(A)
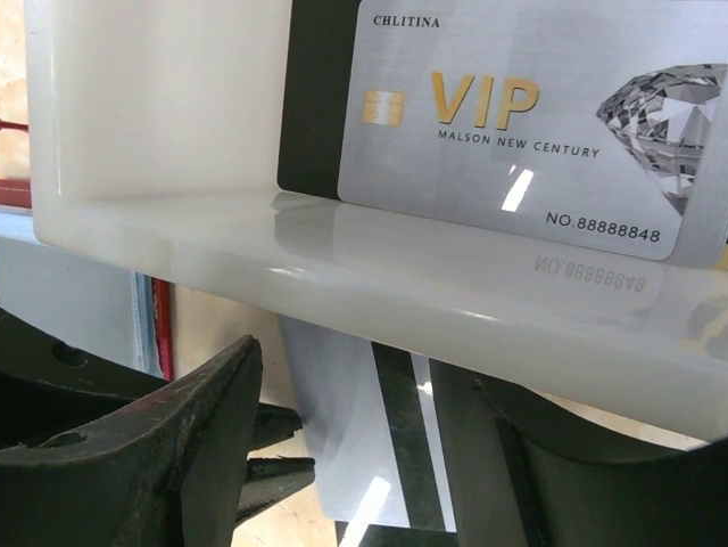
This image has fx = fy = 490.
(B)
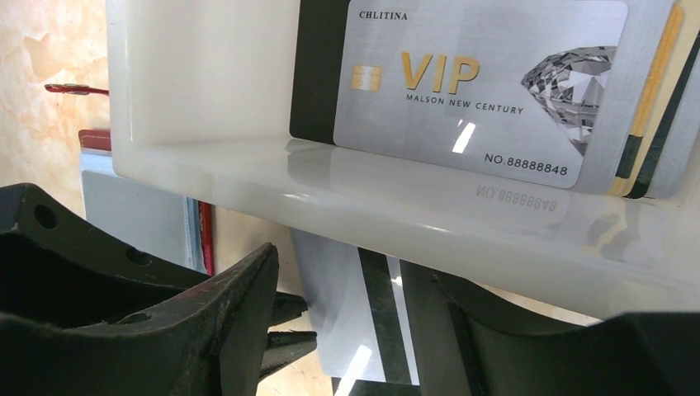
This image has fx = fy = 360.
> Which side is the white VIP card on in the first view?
Right
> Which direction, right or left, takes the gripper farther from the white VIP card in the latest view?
Left
